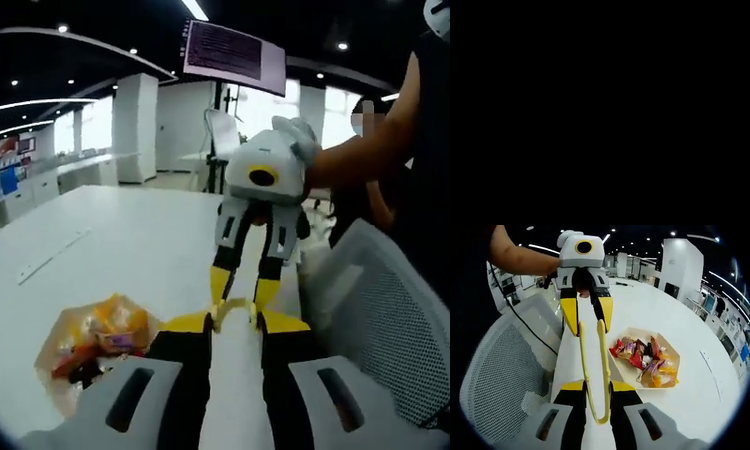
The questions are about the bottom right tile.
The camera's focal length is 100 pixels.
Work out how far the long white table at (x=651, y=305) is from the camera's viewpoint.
57.4 cm.
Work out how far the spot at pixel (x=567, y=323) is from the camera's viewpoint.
11.0 cm.
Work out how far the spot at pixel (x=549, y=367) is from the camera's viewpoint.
23.8 cm.
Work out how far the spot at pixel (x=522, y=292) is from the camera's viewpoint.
298.3 cm.
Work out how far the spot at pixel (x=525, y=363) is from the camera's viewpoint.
18.0 cm.
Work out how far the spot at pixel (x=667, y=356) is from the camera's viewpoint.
22.7 cm.
